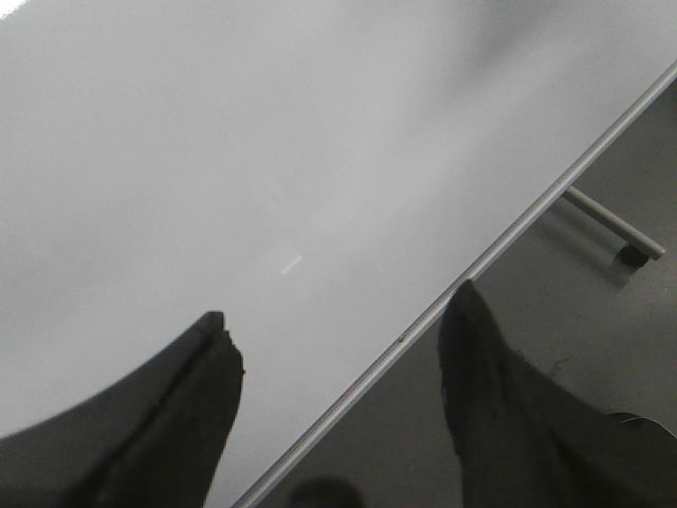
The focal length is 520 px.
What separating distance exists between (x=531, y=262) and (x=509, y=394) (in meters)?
1.20

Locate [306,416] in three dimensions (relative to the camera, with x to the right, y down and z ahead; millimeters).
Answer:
(-26, 148, 414)

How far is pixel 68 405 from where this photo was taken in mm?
308

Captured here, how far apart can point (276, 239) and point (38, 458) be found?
0.938 ft

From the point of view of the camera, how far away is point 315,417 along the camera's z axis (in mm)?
420

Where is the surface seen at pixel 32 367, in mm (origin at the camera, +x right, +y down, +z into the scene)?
(-171, 76, 291)

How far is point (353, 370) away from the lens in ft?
1.40

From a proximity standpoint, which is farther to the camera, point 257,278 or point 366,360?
point 366,360

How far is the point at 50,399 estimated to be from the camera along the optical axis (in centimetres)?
30.1

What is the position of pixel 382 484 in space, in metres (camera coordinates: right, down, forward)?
(0.084, 0.498, 1.026)

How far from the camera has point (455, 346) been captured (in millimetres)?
113

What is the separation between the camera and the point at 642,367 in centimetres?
108.5

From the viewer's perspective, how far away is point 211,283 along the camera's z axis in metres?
0.34

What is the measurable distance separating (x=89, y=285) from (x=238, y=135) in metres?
0.12

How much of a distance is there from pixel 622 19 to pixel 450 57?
21.6cm

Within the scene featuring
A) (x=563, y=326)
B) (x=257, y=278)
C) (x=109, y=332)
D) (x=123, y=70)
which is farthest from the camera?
(x=563, y=326)

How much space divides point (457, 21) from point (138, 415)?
37.2 cm

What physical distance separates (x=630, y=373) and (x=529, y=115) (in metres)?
0.86

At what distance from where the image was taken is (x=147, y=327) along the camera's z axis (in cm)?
32.1

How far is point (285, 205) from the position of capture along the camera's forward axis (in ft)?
1.15

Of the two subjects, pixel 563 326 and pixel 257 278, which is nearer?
pixel 257 278

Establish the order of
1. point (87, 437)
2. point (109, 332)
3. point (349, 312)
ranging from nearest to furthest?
point (87, 437) < point (109, 332) < point (349, 312)

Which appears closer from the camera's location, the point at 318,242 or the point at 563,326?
the point at 318,242
